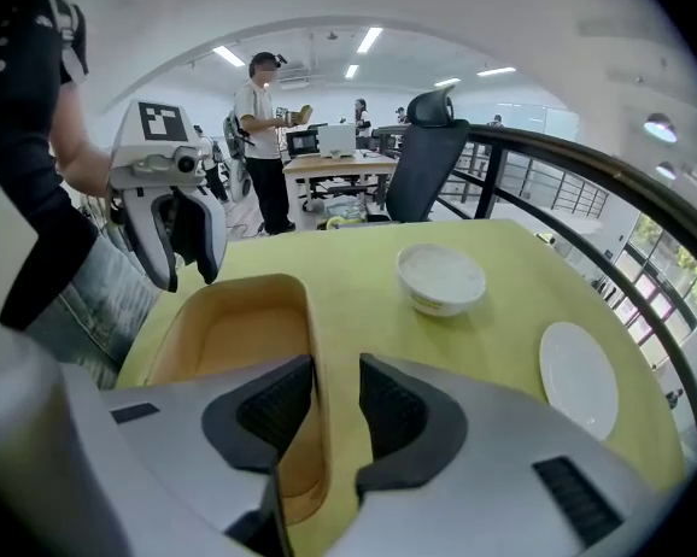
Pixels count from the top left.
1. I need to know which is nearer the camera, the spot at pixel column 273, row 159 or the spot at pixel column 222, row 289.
the spot at pixel column 222, row 289
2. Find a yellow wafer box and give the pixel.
yellow wafer box not visible
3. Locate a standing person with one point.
column 267, row 127
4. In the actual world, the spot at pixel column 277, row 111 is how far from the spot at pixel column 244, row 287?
about 153.6 cm
